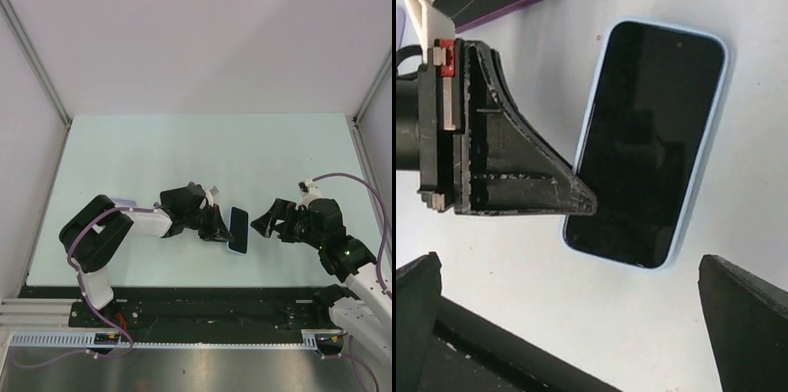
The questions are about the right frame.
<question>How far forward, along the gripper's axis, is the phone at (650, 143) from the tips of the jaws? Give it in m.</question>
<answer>0.135 m</answer>
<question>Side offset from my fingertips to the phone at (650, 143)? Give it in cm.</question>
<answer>5.1 cm to the right</answer>
